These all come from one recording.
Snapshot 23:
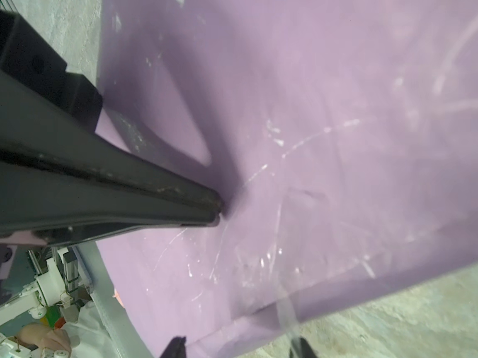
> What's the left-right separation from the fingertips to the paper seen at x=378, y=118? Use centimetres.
It's 2.3 centimetres right.
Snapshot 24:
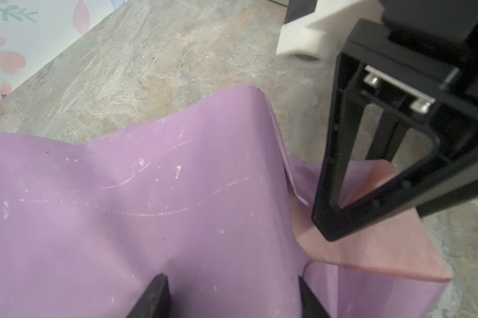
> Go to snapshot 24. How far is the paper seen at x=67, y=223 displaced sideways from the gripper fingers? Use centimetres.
About 6.6 centimetres left.
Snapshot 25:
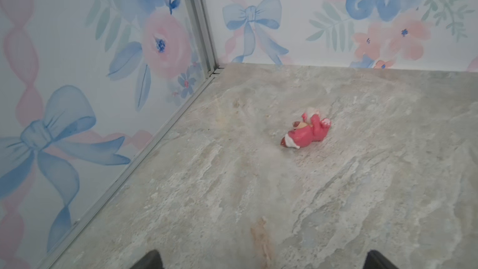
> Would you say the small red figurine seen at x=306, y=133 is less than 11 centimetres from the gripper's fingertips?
no
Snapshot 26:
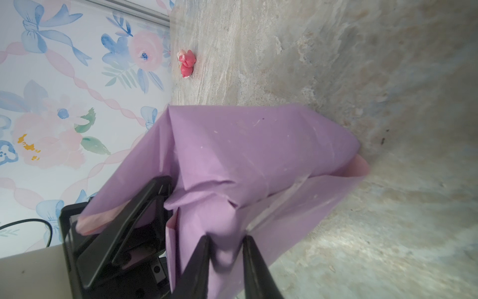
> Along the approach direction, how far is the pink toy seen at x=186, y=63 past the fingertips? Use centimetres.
Around 39.9 centimetres forward.
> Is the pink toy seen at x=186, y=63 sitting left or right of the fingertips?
The answer is left.
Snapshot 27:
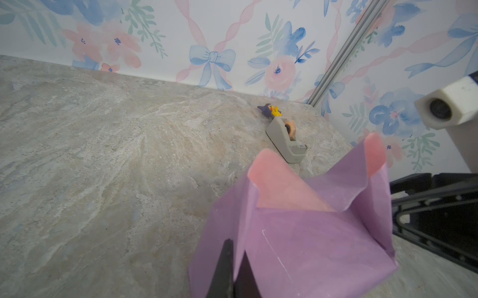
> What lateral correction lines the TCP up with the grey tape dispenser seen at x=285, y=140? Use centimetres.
12.9 centimetres right.
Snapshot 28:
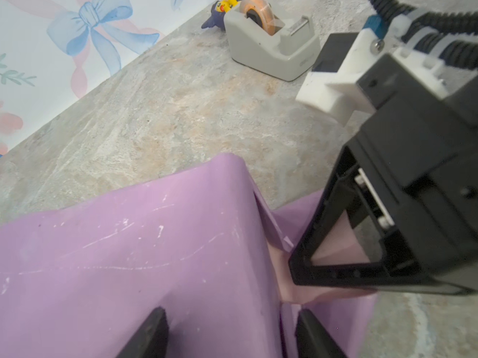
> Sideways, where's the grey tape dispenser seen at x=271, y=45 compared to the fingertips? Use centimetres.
4.4 centimetres right to line up with the grey tape dispenser seen at x=271, y=45.
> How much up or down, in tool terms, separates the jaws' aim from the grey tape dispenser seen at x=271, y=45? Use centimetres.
Move 9.3 centimetres up.
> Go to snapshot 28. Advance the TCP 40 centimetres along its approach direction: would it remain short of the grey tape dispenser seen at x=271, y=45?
no
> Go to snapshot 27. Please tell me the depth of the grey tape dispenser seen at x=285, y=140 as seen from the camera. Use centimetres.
Close to 41.3 centimetres.
